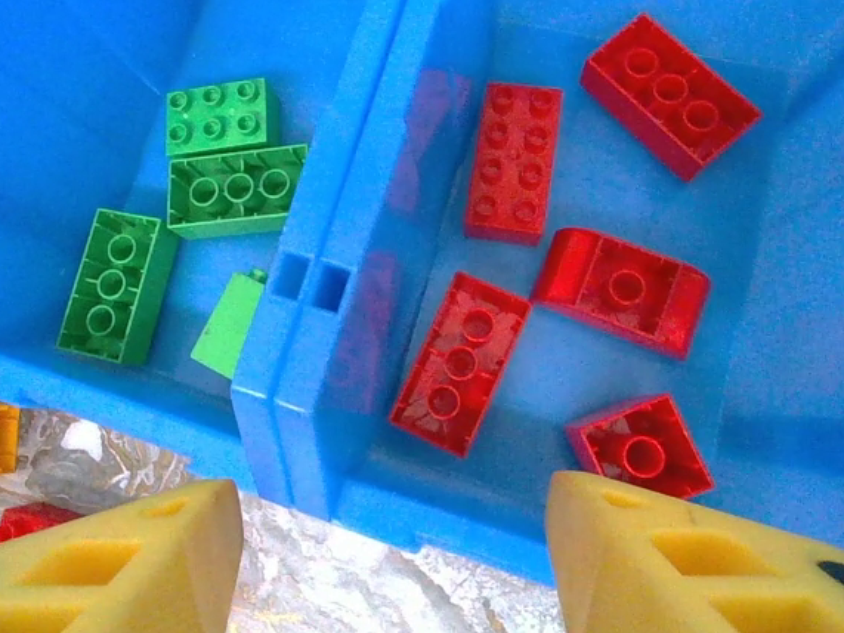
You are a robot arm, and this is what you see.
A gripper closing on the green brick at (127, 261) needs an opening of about 1.4 inches.
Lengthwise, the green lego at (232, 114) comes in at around 2.0 inches.
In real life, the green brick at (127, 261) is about 2.5 inches long.
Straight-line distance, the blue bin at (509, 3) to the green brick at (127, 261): 8.1 inches.
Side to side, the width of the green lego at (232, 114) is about 1.2 inches.
